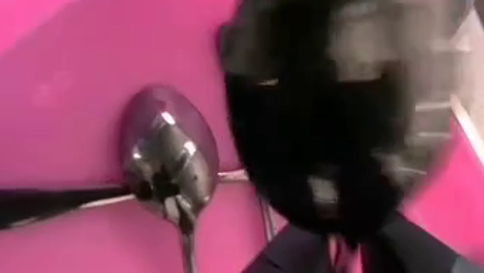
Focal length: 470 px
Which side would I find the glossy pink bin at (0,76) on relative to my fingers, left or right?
Left.
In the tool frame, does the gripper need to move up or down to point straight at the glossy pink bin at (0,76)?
Up.
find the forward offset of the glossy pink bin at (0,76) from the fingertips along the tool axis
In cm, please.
7.0 cm.
